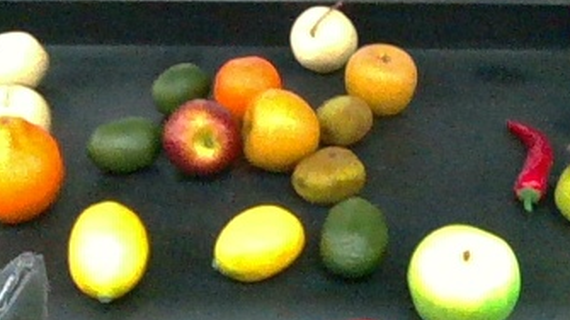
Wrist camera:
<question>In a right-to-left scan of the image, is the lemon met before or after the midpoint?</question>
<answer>after</answer>
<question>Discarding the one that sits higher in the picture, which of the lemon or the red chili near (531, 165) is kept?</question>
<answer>the lemon</answer>
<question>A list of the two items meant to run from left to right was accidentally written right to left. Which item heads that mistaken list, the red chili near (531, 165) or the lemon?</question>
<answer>the red chili</answer>
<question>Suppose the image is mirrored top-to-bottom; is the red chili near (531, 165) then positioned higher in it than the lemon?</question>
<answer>no</answer>
